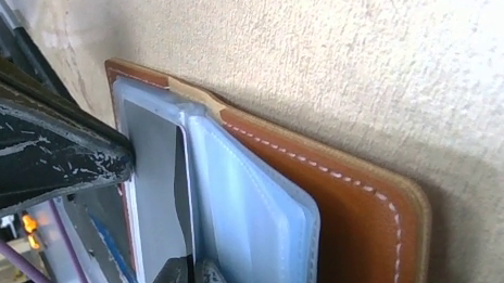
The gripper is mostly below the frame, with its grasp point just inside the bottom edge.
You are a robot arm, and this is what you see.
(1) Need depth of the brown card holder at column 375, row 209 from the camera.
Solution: Seen from the camera, the brown card holder lies at a depth of 8.0 cm.
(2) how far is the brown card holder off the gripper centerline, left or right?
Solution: The side offset from the fingertips to the brown card holder works out to 3.1 cm right.
